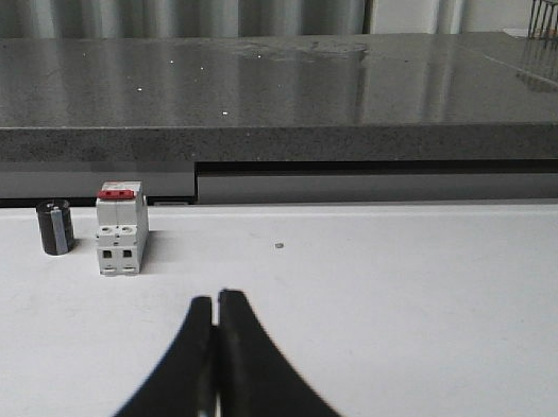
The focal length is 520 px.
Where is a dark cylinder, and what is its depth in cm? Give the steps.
Pixel: (53, 211)
Edges: (51, 199), (61, 254)
Apparent size = √((61 − 51)² + (254 − 199)²) = 56 px
True size ≈ 5.1 cm
Distance = focal length × true size / apparent size = 520 × 5.1 / 56 = 47.4 cm
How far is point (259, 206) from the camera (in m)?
0.57
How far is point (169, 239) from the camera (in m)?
0.51
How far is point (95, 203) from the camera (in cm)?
58.1
